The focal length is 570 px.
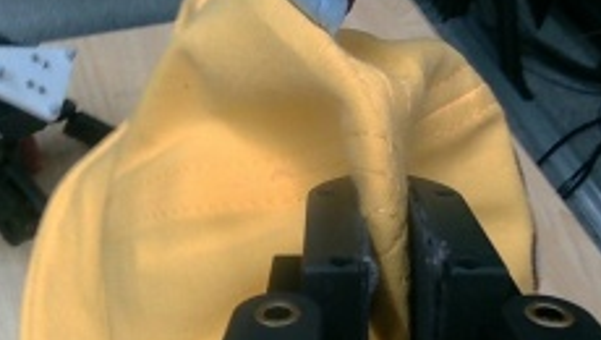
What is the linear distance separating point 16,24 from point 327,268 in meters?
1.421

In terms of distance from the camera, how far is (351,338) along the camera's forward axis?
0.255 ft

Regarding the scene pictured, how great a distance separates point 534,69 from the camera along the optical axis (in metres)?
1.564

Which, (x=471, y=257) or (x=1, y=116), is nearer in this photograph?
(x=471, y=257)

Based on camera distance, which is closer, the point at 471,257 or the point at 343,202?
the point at 471,257

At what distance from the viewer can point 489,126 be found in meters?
0.151

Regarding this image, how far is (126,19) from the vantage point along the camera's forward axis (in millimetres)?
1365

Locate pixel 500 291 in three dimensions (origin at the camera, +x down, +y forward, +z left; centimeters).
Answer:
(1.6, 7.4, -2.7)

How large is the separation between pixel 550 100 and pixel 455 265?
1575mm

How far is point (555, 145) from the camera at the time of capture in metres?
1.392

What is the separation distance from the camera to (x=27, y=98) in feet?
1.078

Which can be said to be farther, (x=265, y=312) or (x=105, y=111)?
(x=105, y=111)

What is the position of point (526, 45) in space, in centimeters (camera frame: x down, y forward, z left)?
(-34.5, 157.7, -63.2)

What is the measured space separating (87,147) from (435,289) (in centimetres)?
43.8

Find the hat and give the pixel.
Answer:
(218, 187)

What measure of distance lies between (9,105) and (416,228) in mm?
325

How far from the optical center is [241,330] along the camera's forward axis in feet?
0.220

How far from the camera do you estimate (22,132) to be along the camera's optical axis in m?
0.365
